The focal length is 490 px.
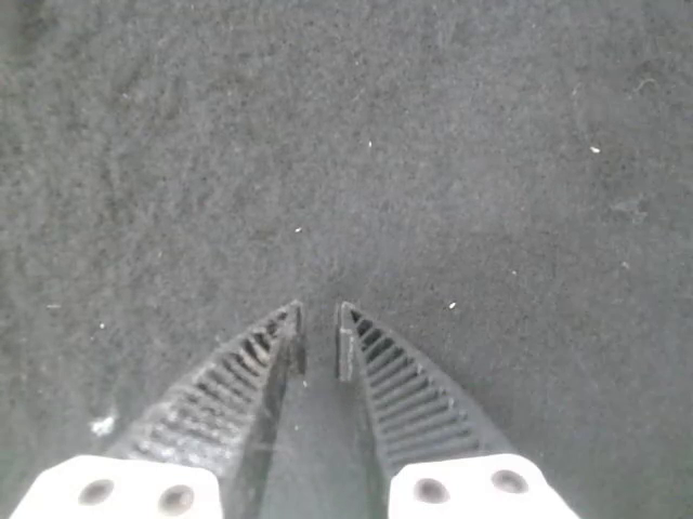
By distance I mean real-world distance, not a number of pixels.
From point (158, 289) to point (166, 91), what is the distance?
0.204ft

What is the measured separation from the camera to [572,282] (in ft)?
0.478

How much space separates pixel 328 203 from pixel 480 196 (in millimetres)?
46

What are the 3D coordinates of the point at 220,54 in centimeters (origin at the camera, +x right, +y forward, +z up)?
(-3.7, 15.4, 6.2)

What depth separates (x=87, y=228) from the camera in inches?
6.06

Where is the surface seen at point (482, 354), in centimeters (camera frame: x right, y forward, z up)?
(4.0, 13.9, -2.9)

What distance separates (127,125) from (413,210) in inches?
3.68

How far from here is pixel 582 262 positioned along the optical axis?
14.6cm

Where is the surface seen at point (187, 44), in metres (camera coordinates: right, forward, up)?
(-0.048, 0.155, 0.065)

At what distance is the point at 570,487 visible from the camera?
5.67 inches

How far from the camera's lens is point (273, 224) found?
151mm

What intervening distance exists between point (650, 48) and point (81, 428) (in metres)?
0.198

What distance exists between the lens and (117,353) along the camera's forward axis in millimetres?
143

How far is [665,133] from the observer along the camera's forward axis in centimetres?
14.5

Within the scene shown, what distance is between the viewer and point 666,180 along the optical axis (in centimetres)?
14.4

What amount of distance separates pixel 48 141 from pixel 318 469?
0.132 metres

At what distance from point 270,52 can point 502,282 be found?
3.94 inches

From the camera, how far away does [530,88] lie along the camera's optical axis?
0.484ft
